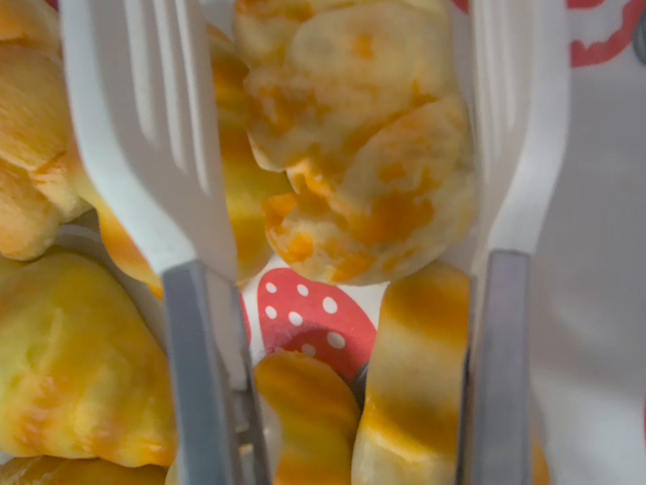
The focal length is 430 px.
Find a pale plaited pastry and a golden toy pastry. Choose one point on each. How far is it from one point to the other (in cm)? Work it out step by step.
Pale plaited pastry: pixel (356, 121), depth ≈ 10.5 cm
Golden toy pastry: pixel (42, 350), depth ≈ 14.8 cm
Gap across the image ≈ 12.3 cm
Depth gap = 14.8 - 10.5 = 4.3 cm
Straight-line distance = √(gap across the image² + depth gap²) = √(12.3² + 4.3²) = 13.0 cm
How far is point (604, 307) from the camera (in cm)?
13.5
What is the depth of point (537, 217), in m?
0.063
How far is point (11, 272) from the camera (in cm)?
15.4
